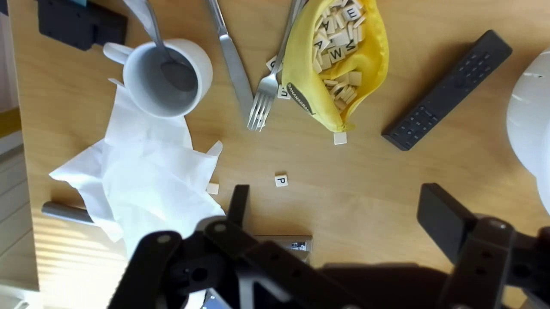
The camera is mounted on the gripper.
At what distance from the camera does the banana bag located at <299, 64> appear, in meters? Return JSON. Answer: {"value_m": 0.382}
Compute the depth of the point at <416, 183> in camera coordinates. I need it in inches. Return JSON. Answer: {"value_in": 19.5}
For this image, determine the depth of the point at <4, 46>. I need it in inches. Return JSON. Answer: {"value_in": 43.9}
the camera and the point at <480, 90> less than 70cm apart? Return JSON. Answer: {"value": true}
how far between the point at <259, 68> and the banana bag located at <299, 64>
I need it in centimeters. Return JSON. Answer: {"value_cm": 6.7}
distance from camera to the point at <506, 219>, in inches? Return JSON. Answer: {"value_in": 20.5}
